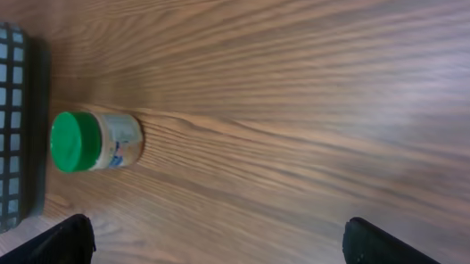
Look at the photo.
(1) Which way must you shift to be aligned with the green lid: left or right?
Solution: left
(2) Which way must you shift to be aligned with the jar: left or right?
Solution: left
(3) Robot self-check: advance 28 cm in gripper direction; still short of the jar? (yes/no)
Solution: No
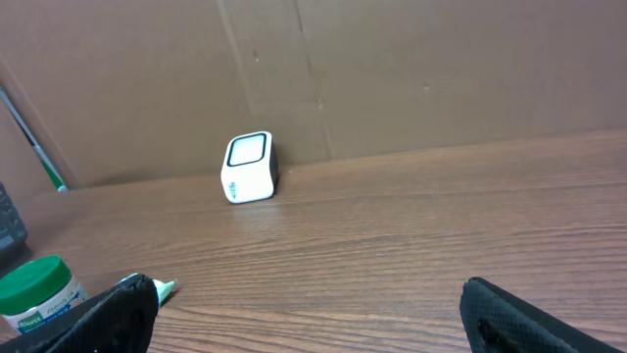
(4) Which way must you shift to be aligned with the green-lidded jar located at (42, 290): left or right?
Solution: left
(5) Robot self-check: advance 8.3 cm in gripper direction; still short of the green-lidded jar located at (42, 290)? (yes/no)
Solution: Yes
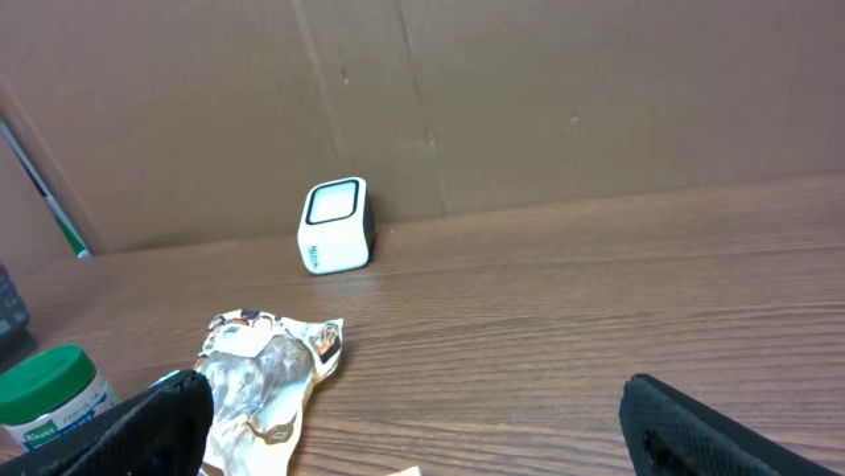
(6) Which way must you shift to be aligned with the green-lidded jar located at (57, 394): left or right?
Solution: left
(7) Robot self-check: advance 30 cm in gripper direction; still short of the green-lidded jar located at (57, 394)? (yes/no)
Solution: No
